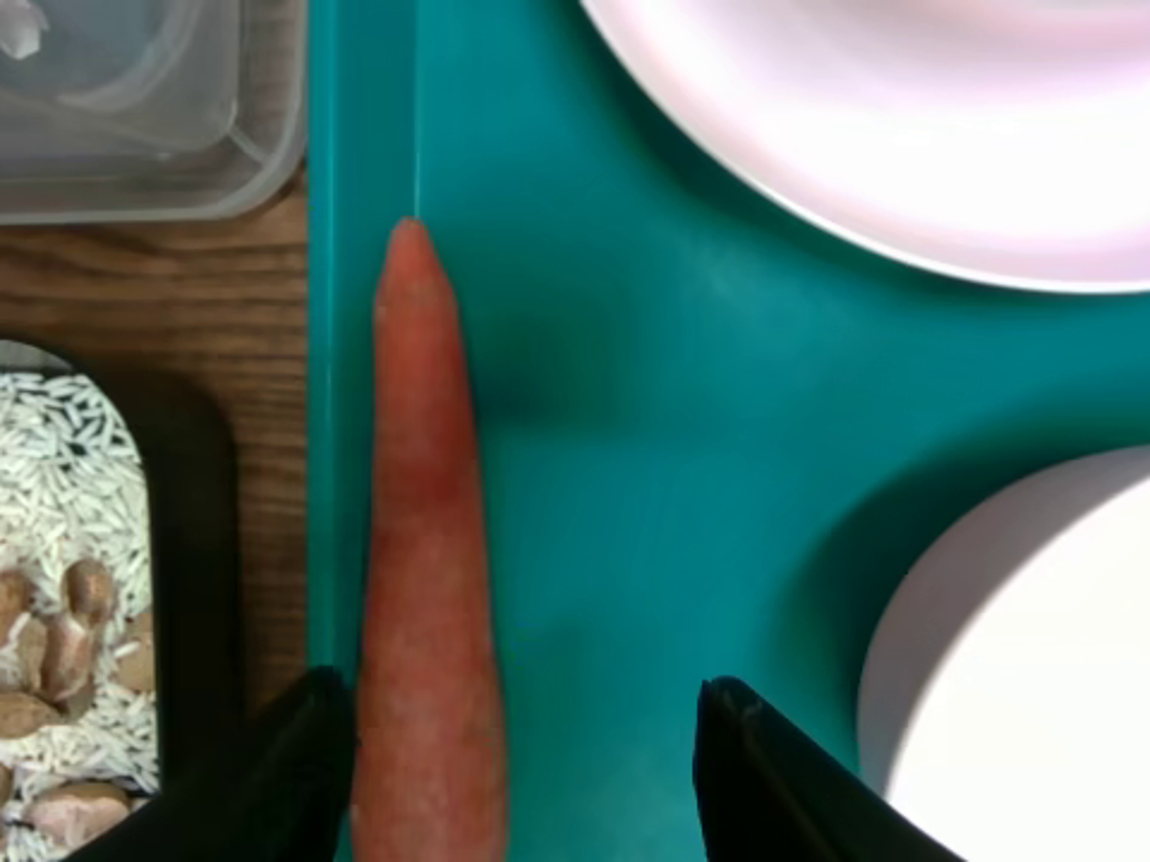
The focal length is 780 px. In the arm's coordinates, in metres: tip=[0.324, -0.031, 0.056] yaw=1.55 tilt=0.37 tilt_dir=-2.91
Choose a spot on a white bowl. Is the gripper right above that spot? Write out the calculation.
White bowl: at (1033, 142)
Going straight down, the gripper lands at: (551, 574)
Offset right in the picture: about 0.080 m
Offset up in the picture: about 0.080 m
Picture right, in the arm's axes = (cos(yaw), sin(yaw)) = (cos(1.55), sin(1.55)) = (0.021, 1.000)
Picture up, in the arm's axes = (-sin(yaw), cos(yaw)) = (-1.000, 0.021)
Move = offset right * picture right + offset up * picture up = 0.080 * (0.021, 1.000) + 0.080 * (-1.000, 0.021) = (-0.078, 0.082) m
New position = tip + move = (0.324, -0.031) + (-0.078, 0.082) = (0.246, 0.051) m
Distance to move = sqrt((-0.078)^2 + 0.082^2) = 0.113 m
Lined up (within 0.02 m)? 0.113 >= 0.02, so no
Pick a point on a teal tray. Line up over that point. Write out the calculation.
Teal tray: at (767, 398)
Going straight down, the gripper lands at: (551, 574)
Offset right in the picture: about 0.040 m
Offset up in the picture: about 0.036 m
Picture right, in the arm's axes = (cos(yaw), sin(yaw)) = (cos(1.55), sin(1.55)) = (0.021, 1.000)
Picture up, in the arm's axes = (-sin(yaw), cos(yaw)) = (-1.000, 0.021)
Move = offset right * picture right + offset up * picture up = 0.040 * (0.021, 1.000) + 0.036 * (-1.000, 0.021) = (-0.035, 0.041) m
New position = tip + move = (0.324, -0.031) + (-0.035, 0.041) = (0.289, 0.010) m
Distance to move = sqrt((-0.035)^2 + 0.041^2) = 0.054 m
Lined up before the move (within 0.02 m)? 0.054 >= 0.02, so no
